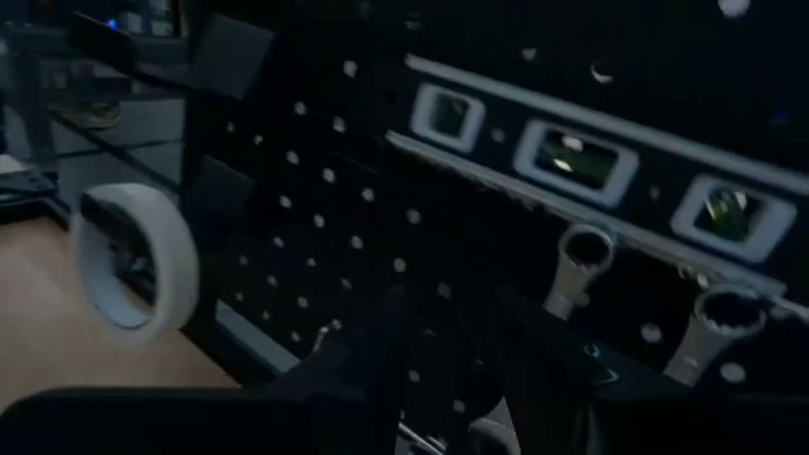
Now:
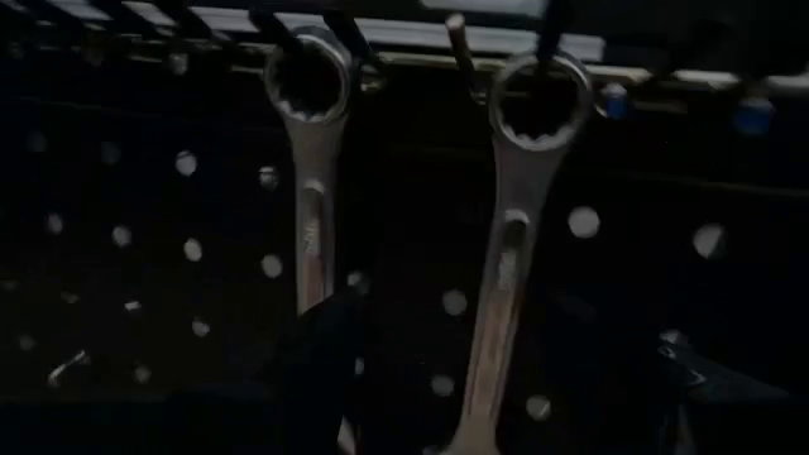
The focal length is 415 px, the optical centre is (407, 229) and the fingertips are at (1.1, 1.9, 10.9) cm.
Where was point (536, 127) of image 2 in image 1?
[722, 319]
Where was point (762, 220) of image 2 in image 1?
out of view
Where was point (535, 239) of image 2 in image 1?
[695, 375]
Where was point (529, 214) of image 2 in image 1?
[699, 363]
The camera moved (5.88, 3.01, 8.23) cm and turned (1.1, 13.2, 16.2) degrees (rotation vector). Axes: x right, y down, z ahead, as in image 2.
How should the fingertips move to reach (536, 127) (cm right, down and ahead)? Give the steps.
Match in image 1: (722, 319)
Lens distortion: small
Corrected for the turn = (722, 319) rotated by (-1.1, -13.2, -16.2) degrees = (604, 247)
Disparity in y = 247 - 127 = 120 px
Pixels from centre = 247 - 229 = 18 px
Depth = (focal length * move down - pixels from centre * move ahead) / disparity = (415 * 3.01 - 18 * 8.23) / 120 = (1249.15 - 148.14) / 120 = 1101.01 / 120 = 9.2 cm
Right of the camera = (x - centre x) * depth / focal length = (536 - 407) * 9.2 / 415 = 2.9 cm
Down from the camera = (y - centre y) * depth / focal length = (127 - 229) * 9.2 / 415 = -2.3 cm
From the fingertips = (right, down, depth) - fingertips = (2.9, -2.3, 9.2) - (1.1, 1.9, 10.9) = (1.8, -4.2, -1.7) cm
Is that point where the fingertips would close? no
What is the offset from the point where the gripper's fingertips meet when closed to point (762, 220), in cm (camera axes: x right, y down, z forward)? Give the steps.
Match in image 1: out of view, so can't triangulate
Depth ≈ 10.1 cm
Right of the camera ≈ 8.8 cm
Down from the camera ≈ -0.2 cm
From the fingertips = (right, down, depth) - fingertips = (8.8, -0.2, 10.1) - (1.1, 1.9, 10.9) = (7.7, -2.1, -0.8) cm
Is that point where the fingertips would close? no
